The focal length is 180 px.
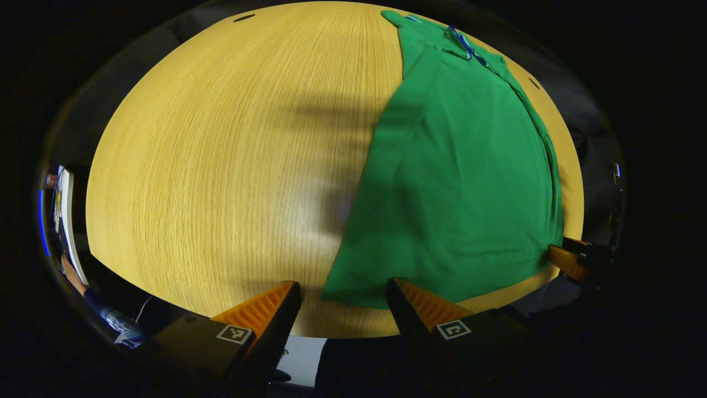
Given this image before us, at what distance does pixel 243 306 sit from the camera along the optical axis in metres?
0.075

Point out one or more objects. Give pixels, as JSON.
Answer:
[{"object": "collar", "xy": [467, 47]}, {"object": "round wooden table", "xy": [221, 166]}, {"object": "green shirt", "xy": [458, 182]}]
